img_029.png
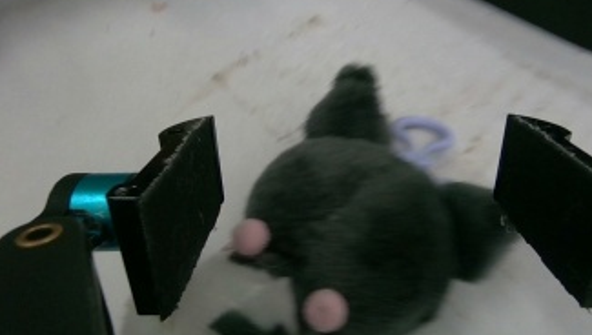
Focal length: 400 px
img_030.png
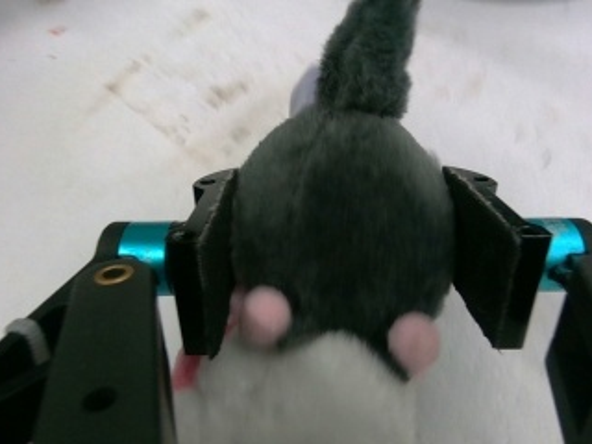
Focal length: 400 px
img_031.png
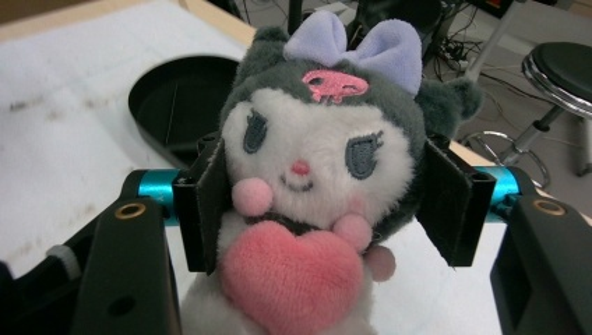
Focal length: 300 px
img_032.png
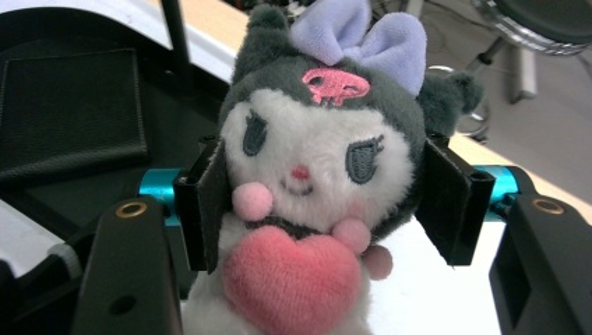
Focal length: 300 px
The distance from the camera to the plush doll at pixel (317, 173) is 0.09 meters.
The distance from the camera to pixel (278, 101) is 0.09 meters.
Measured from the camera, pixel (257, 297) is 0.07 meters away.
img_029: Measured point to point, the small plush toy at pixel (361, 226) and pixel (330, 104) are 0.05 meters apart.
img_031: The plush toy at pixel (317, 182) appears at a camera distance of 0.09 meters.
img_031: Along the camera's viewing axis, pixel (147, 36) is 0.44 meters out.
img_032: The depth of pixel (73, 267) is 0.07 meters.
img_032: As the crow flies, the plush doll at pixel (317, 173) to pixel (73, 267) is 0.06 meters.
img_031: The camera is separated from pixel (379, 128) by 0.09 meters.
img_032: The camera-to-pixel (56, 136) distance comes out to 0.21 meters.
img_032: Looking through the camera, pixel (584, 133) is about 1.40 meters away.
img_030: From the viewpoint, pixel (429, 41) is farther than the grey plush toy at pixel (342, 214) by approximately 0.10 meters.
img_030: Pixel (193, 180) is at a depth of 0.18 meters.
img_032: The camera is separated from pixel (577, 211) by 0.07 meters.
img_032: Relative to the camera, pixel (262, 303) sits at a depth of 0.07 meters.
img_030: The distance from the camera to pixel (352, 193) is 0.08 meters.
